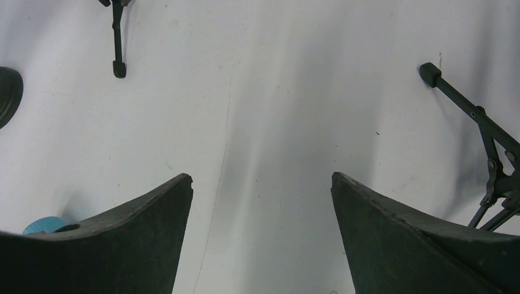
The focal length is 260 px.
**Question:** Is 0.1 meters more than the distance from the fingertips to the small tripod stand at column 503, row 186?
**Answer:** no

